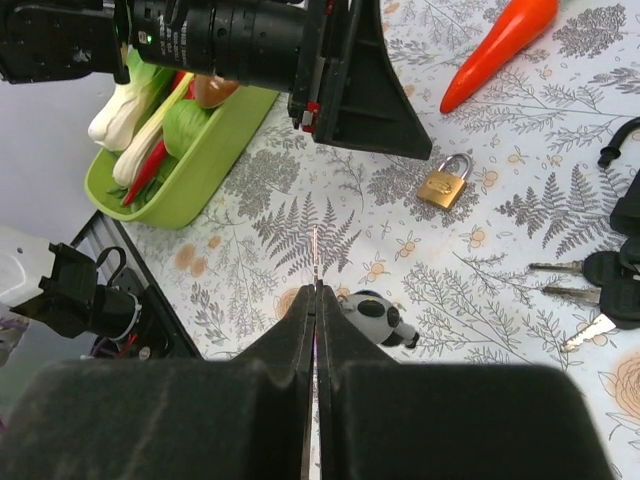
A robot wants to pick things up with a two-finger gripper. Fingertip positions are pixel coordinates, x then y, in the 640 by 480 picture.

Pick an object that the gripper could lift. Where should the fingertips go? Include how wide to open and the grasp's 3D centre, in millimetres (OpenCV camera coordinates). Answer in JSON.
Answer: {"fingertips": [[400, 209], [489, 169]], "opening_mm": 87, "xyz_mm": [116, -51, 368]}

